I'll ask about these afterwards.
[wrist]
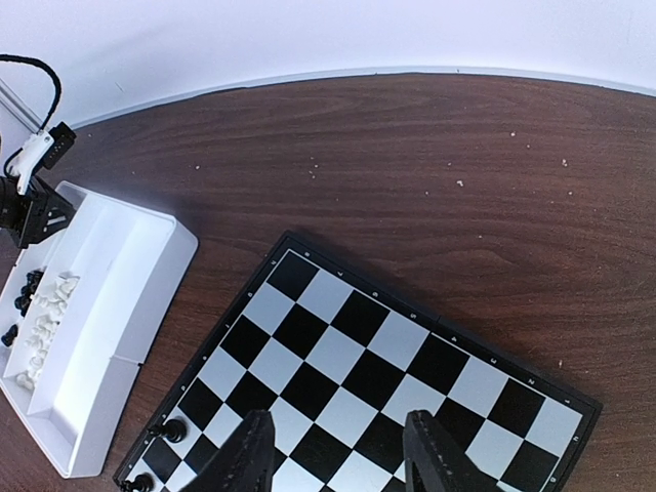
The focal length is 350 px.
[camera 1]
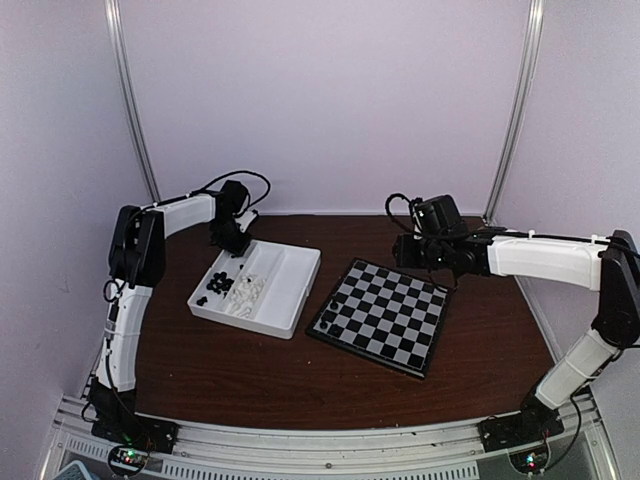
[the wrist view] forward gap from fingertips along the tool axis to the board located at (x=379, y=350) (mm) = 119
